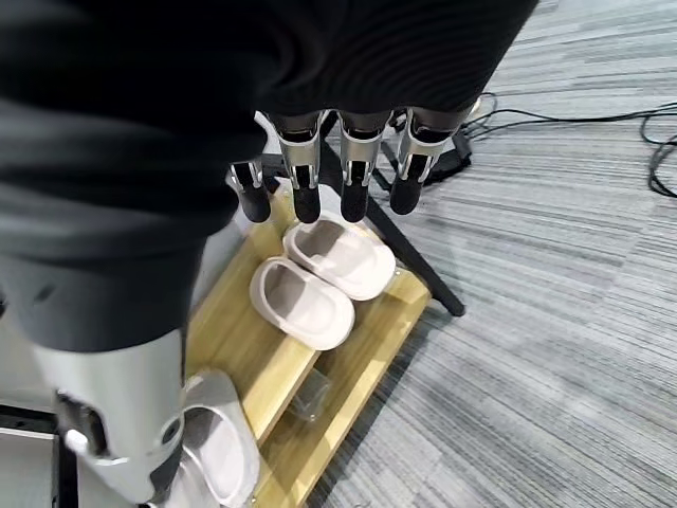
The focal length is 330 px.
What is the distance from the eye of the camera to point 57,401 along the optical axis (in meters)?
0.068

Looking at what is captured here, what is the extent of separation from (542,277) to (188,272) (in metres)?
0.745

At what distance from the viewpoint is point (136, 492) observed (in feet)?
0.281

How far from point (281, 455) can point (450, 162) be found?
81.4cm

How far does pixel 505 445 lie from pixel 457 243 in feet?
1.433

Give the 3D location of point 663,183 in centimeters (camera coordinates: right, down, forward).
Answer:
(63.6, -16.0, 59.7)

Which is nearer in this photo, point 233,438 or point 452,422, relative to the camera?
point 233,438

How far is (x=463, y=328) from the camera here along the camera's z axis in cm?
69.4

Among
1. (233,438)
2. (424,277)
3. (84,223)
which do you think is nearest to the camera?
(84,223)

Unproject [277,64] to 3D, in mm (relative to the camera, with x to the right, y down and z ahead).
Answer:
(-7, -35, 56)

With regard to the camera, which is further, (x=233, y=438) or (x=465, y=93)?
(x=233, y=438)

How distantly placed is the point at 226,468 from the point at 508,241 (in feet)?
2.274

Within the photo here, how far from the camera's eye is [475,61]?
2.67 inches

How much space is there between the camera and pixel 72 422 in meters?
0.070

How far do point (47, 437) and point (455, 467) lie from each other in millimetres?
683

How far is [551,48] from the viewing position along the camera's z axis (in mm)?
936

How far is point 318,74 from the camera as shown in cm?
6.5

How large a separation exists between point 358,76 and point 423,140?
0.215 ft

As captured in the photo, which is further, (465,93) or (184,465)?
(184,465)

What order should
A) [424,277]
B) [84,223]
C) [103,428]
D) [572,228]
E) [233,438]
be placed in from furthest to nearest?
[572,228], [424,277], [233,438], [103,428], [84,223]

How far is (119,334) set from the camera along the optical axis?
0.061 meters

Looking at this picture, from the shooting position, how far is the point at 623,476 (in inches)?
17.66

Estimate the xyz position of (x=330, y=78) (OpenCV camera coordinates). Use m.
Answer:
(0.002, -0.039, 0.068)
